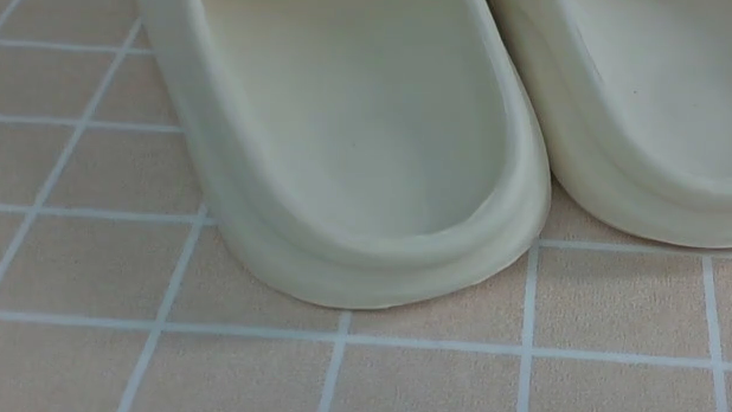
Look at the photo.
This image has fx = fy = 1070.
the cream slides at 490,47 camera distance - 30cm.
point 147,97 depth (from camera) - 36cm.
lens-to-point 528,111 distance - 30cm.
